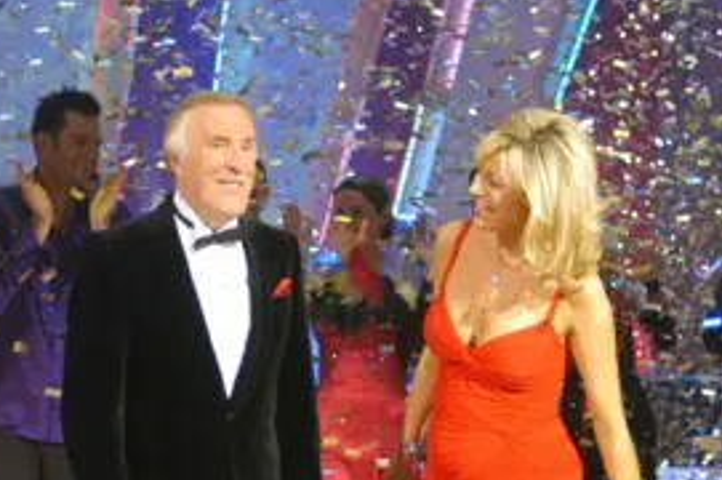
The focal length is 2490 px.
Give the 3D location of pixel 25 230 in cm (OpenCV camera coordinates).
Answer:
(-91, -3, 672)

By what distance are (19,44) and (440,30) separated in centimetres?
217

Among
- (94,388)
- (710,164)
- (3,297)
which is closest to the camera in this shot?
(94,388)

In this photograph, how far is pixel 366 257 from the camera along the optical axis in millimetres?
7170

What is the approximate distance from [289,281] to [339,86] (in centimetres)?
751

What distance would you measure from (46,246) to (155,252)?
2092 mm

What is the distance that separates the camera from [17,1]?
1243 centimetres

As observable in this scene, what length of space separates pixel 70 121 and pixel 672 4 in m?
7.44

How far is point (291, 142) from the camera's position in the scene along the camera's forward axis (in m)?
12.3

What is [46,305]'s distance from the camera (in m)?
6.71

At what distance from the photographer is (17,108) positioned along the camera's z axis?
40.7 ft

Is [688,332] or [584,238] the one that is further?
[688,332]

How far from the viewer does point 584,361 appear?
4.85m

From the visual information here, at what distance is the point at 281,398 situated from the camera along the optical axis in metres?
4.84

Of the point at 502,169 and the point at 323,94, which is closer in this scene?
the point at 502,169

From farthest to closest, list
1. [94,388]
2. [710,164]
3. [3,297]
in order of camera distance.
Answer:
[710,164] > [3,297] > [94,388]

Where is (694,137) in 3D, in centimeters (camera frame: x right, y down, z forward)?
(163, -50, 1227)

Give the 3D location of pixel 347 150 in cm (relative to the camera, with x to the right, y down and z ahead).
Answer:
(-7, -45, 1271)

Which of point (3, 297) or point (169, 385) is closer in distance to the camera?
point (169, 385)

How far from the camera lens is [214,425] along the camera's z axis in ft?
15.2

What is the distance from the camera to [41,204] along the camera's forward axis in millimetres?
6734

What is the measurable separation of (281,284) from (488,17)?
8.39m

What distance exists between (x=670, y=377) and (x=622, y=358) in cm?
504
